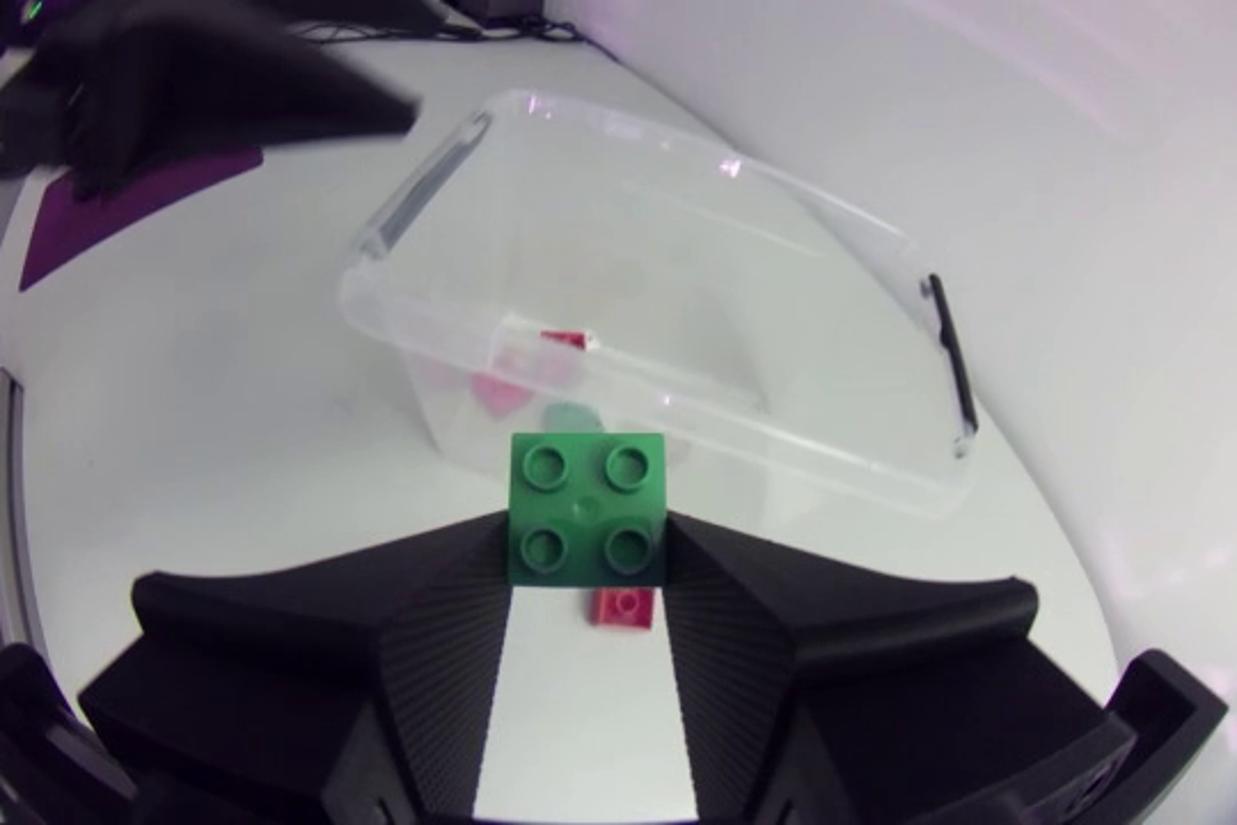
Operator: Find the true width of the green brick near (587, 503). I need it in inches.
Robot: 1.2
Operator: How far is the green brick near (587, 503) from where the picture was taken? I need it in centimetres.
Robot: 10.3
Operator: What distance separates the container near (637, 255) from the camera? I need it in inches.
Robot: 13.3
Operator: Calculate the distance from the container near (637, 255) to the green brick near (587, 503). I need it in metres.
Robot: 0.260
